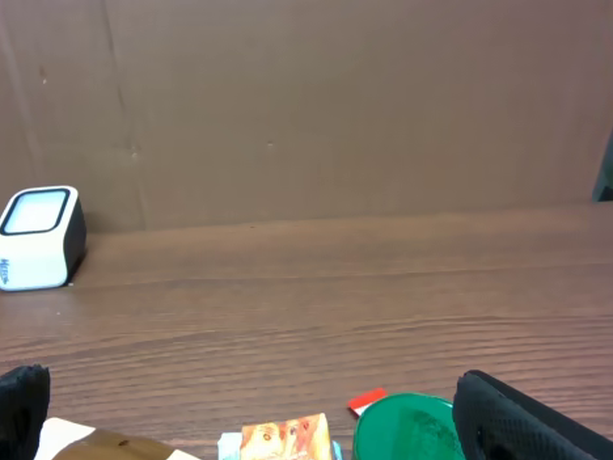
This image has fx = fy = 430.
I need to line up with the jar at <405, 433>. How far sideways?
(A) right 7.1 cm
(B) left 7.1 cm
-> A
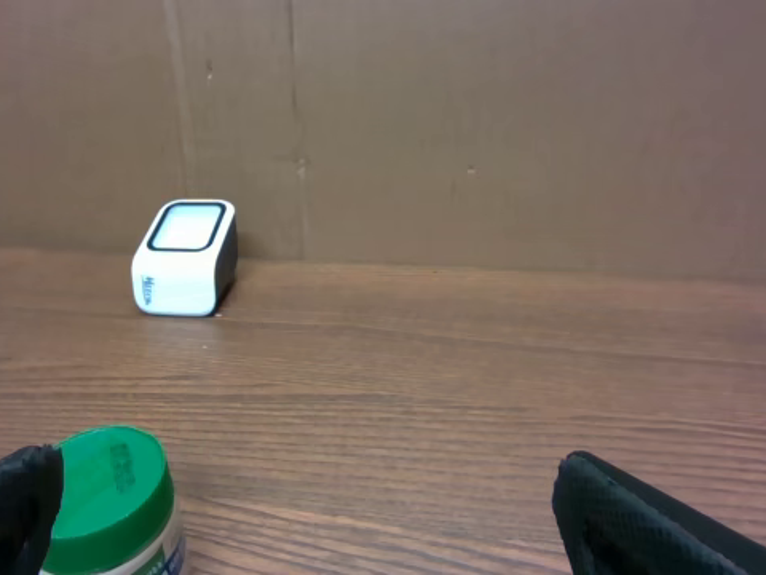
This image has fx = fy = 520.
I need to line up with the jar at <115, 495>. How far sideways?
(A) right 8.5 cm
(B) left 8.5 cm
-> B
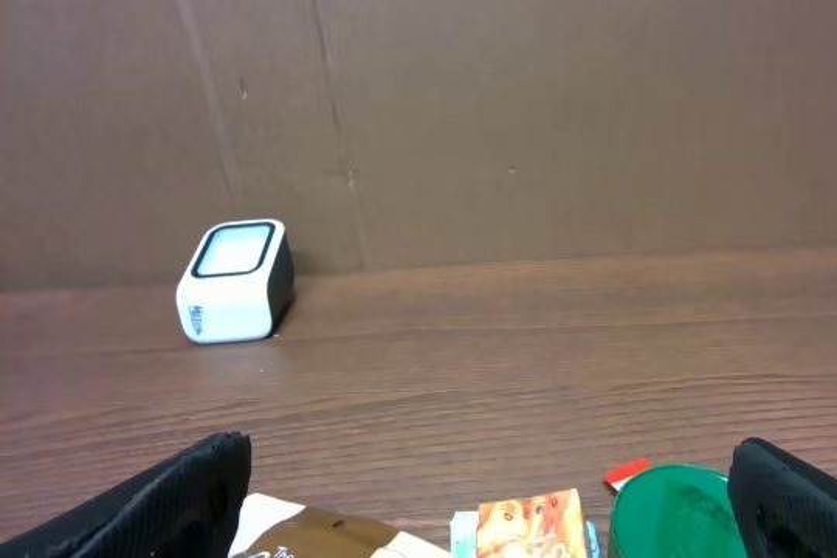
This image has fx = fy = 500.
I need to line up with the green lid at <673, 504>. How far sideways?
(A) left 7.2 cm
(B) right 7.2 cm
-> B
